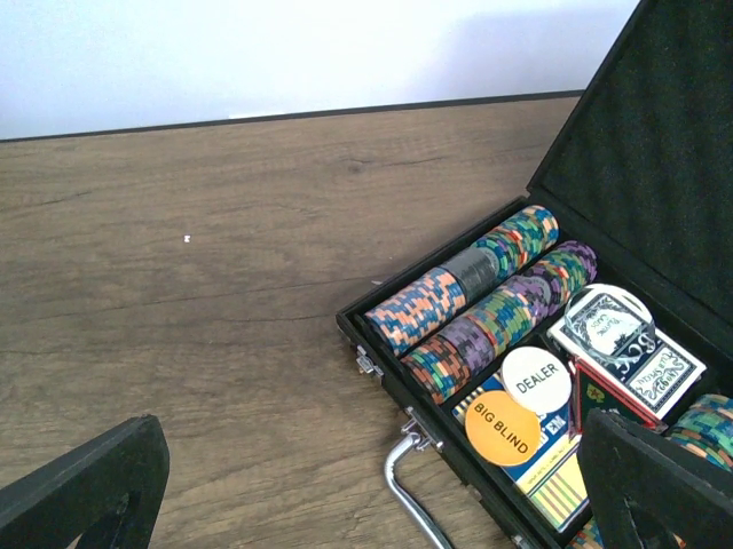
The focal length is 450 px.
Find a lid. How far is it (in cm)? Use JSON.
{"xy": [637, 162], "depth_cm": 32.8}
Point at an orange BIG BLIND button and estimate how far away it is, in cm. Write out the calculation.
Position in the image: (502, 429)
Edge pixels: (482, 456), (519, 405)
Size in the image = √((519 − 482)² + (456 − 405)²) = 63 px
Actual size ≈ 4.1 cm
Distance = focal length × actual size / size in the image = 450 × 4.1 / 63 = 29.3 cm
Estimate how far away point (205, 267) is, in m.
0.392
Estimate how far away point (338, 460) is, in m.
0.302
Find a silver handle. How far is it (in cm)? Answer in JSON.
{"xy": [414, 440], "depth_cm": 29.3}
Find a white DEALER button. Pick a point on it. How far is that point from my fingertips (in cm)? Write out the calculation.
Where the fingertips would meet: at (373, 441), depth ≈ 9.5 cm
White DEALER button: at (535, 378), depth ≈ 30.0 cm
Forward = object depth − fingertip depth = 30.0 − 9.5 = 20.5 cm
Right of the fingertips ≈ 11.0 cm
Down from the fingertips ≈ 3.2 cm
Distance = √(forward² + right² + down²) = √(20.5² + 11.0² + 3.2²) = 23.5 cm
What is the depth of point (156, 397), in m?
0.326
